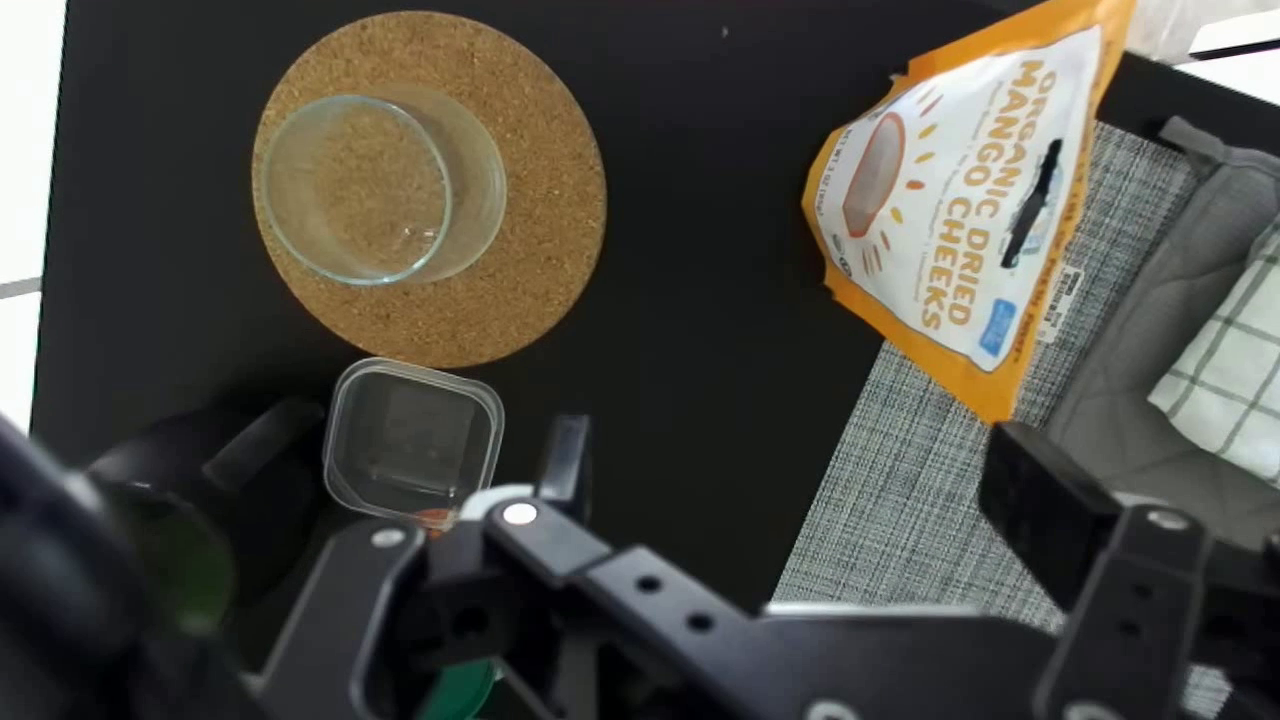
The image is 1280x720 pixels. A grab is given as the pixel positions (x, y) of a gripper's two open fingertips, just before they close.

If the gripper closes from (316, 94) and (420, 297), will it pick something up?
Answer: Yes

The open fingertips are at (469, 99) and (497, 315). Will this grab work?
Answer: No

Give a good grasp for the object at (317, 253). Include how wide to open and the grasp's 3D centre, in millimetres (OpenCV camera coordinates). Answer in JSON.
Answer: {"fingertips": [[365, 75], [407, 295]], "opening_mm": 90, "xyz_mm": [-108, -72, 306]}

